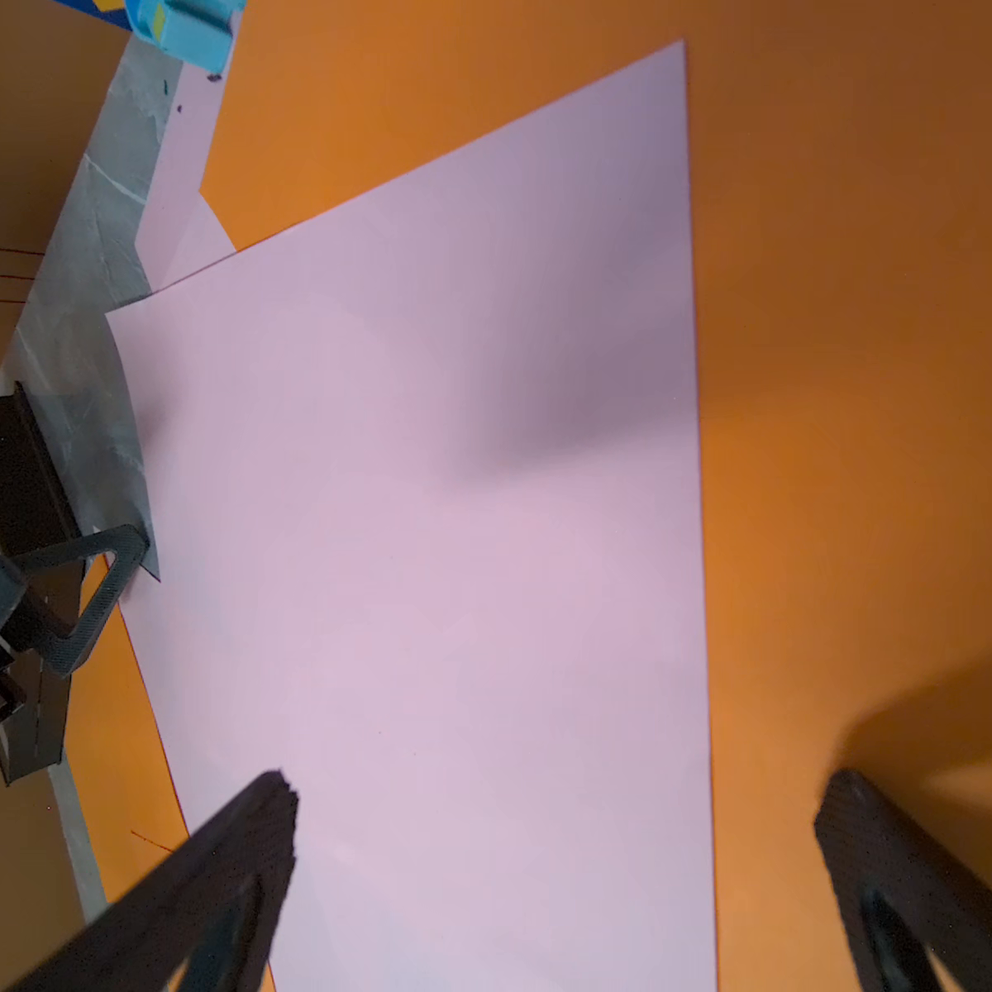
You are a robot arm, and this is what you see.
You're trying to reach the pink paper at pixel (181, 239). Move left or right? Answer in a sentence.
Relative to the gripper, the pink paper at pixel (181, 239) is on the left.
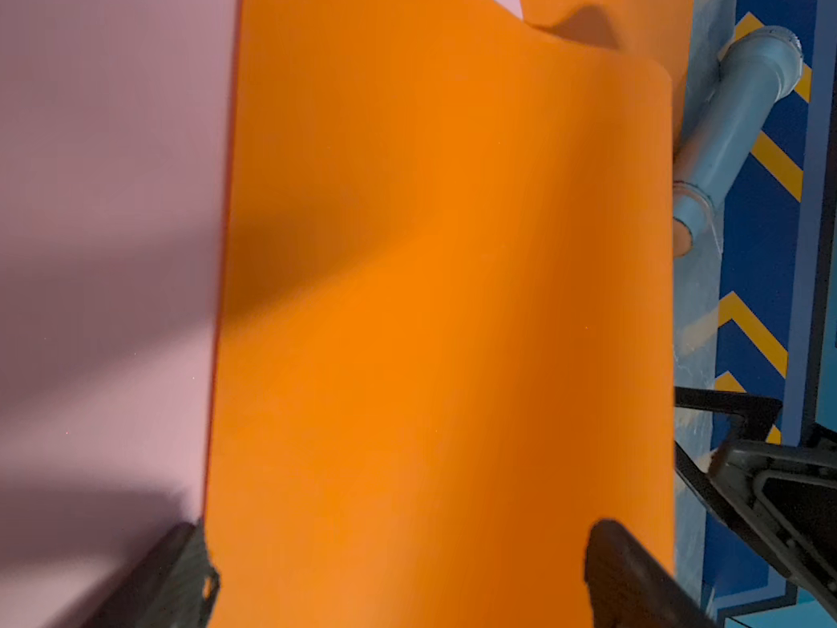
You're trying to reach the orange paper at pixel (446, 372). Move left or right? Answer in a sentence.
Relative to the gripper, the orange paper at pixel (446, 372) is on the right.
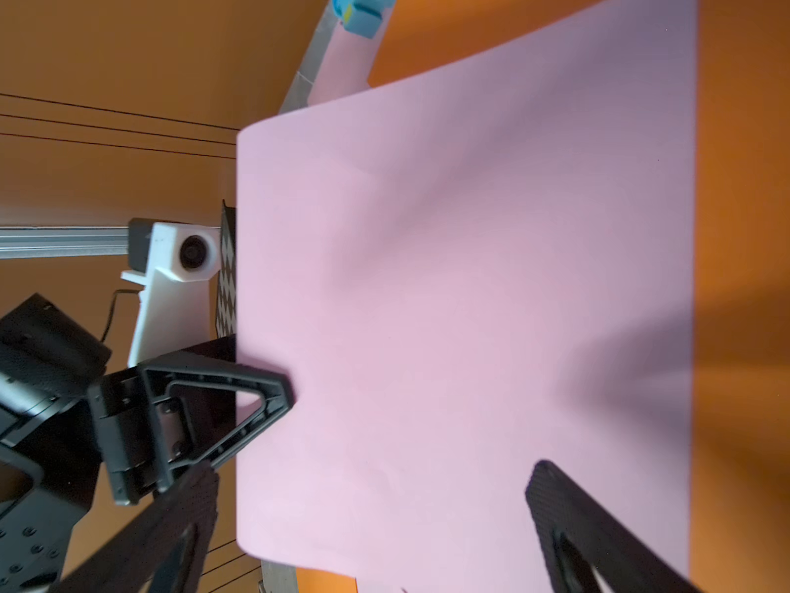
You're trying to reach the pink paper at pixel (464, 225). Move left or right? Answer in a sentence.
Relative to the gripper, the pink paper at pixel (464, 225) is on the right.
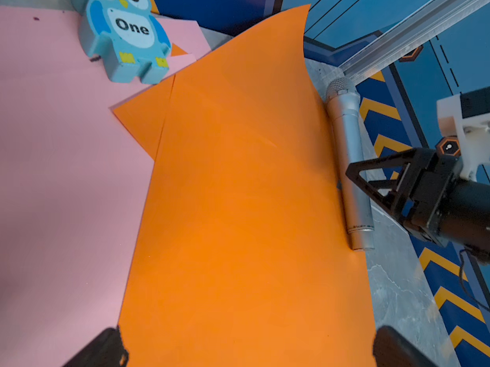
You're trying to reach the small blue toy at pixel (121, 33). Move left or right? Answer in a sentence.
Relative to the gripper, the small blue toy at pixel (121, 33) is on the left.
